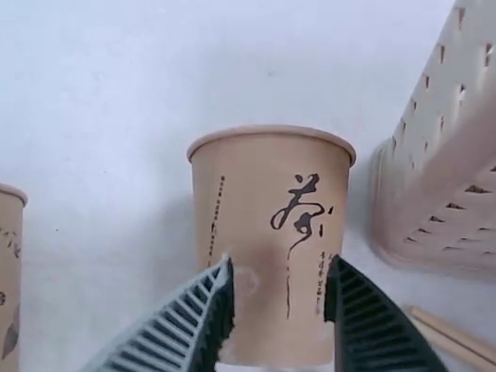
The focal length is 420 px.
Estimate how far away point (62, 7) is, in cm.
28.0
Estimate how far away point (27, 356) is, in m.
0.21
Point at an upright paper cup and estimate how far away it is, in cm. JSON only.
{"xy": [271, 202], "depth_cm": 14.2}
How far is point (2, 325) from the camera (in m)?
0.18
